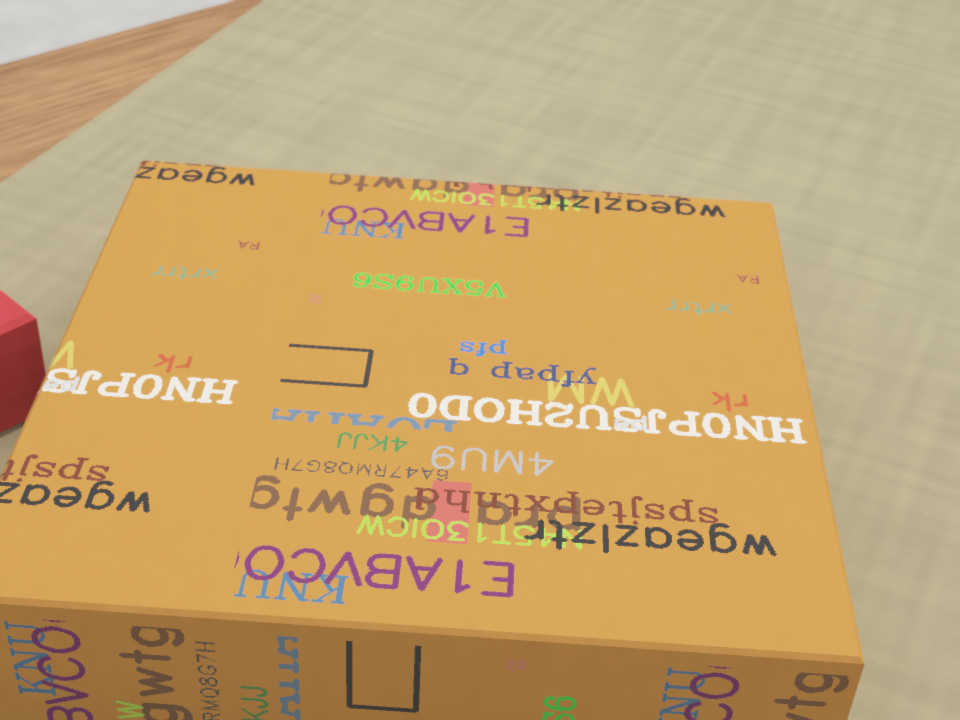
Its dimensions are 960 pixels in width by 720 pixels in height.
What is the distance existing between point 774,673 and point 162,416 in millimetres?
117

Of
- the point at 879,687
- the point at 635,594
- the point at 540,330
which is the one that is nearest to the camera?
the point at 635,594

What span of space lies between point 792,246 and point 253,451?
177 mm

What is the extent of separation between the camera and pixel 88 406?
0.895 ft

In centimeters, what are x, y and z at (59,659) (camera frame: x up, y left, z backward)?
(-4.9, 6.8, -24.3)

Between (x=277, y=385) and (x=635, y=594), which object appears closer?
(x=635, y=594)

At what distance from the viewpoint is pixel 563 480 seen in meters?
0.263

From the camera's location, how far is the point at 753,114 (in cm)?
44.1

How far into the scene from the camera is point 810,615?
24.1 cm

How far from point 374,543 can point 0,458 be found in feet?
0.332

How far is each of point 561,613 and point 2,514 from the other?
9.5cm

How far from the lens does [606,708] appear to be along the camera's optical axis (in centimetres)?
24.4

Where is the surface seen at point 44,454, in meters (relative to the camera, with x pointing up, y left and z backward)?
(-0.017, 0.076, -0.262)

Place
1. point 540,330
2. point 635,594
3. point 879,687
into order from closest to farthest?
point 635,594
point 879,687
point 540,330

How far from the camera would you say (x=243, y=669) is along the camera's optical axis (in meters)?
0.242

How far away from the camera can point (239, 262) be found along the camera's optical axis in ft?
1.021

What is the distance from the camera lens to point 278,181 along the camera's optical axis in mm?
337

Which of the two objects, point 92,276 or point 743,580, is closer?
point 743,580

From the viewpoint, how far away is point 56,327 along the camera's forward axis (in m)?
0.344

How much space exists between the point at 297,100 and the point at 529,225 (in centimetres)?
13.2

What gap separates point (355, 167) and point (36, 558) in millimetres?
188

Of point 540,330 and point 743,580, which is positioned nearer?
point 743,580

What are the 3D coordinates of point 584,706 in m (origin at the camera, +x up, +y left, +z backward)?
(-0.056, -0.017, -0.244)
